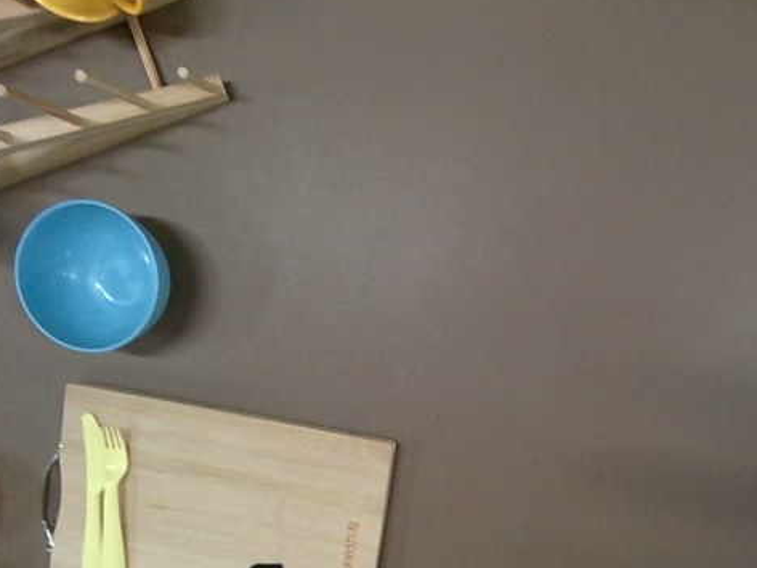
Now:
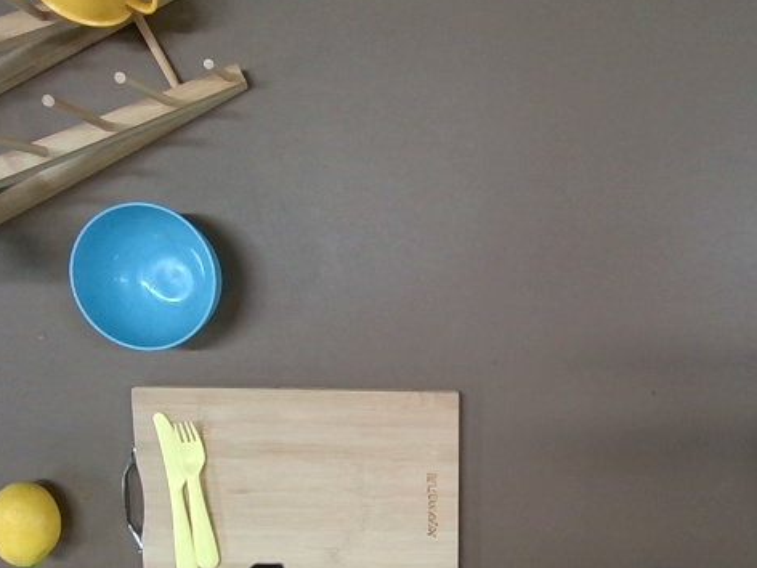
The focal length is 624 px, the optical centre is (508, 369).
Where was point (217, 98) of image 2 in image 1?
[194, 107]
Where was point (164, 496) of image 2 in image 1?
[81, 499]
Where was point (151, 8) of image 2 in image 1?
[136, 10]
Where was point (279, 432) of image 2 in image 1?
[205, 453]
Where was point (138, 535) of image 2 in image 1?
[51, 533]
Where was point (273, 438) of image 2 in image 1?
[198, 459]
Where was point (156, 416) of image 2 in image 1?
[85, 416]
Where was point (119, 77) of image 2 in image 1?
[79, 76]
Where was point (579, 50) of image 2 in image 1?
[573, 107]
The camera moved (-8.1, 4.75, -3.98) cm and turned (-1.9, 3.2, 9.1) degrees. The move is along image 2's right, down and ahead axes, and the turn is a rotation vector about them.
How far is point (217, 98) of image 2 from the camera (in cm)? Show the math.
Match in image 1: (194, 107)
Lens distortion: small
Corrected for the turn = (194, 107) rotated by (1.9, -3.2, -9.1) degrees = (103, 132)
Parallax in x = 103 - 217 = -114 px
Pixels from centre = 103 - 508 = -405 px
Depth = (focal length * move right - pixels from centre * move ahead) / parallax = (624 * (-8.1) - (-405) * (-3.98)) / (-114) = (-5054.4 - 1611.9) / (-114) = -6666.3 / (-114) = 58.5 cm
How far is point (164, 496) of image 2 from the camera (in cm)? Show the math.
Match in image 1: (81, 499)
Lens distortion: small
Corrected for the turn = (81, 499) rotated by (1.9, -3.2, -9.1) degrees = (57, 553)
Parallax in x = 57 - 164 = -107 px
Pixels from centre = 57 - 508 = -451 px
Depth = (focal length * move right - pixels from centre * move ahead) / parallax = (624 * (-8.1) - (-451) * (-3.98)) / (-107) = (-5054.4 - 1794.98) / (-107) = -6849.38 / (-107) = 64.0 cm
